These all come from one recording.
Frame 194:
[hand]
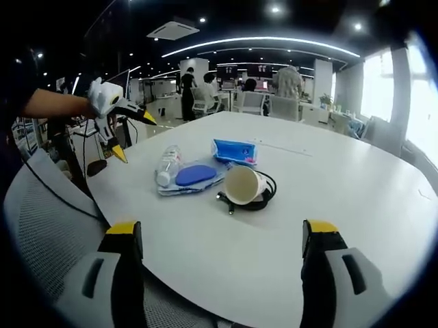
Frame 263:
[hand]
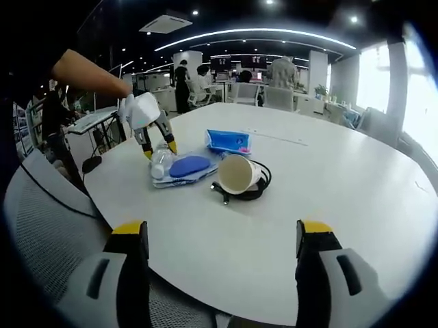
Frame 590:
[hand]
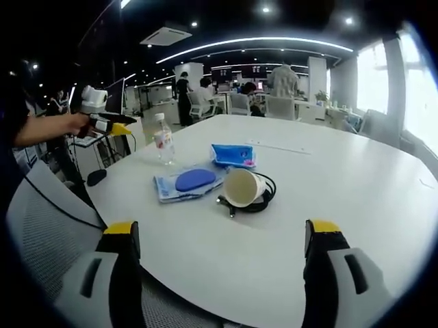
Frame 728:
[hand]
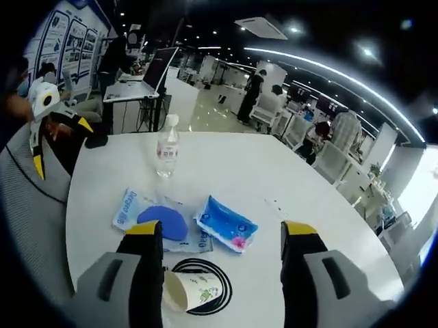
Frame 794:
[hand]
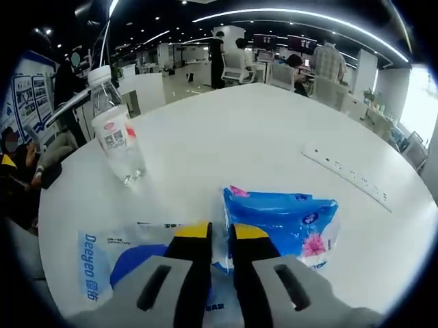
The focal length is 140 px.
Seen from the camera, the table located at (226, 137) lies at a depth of 305 mm.
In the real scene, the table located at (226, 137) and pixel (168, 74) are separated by 5629 mm, point to point.
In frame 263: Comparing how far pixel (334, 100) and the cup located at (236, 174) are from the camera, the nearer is the cup located at (236, 174).
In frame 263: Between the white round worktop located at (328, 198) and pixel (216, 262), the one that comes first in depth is pixel (216, 262).
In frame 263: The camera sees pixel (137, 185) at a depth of 321 mm.
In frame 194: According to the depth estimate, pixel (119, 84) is 562 mm from the camera.
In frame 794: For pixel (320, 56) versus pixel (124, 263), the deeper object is pixel (320, 56).
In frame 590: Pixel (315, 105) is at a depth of 2498 mm.
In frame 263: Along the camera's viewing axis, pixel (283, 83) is 2164 mm out.
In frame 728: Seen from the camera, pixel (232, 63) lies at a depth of 4717 mm.
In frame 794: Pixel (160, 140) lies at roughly 292 mm from the camera.
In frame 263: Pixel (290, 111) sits 1843 mm from the camera.
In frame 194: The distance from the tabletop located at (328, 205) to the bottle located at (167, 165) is 416 mm.
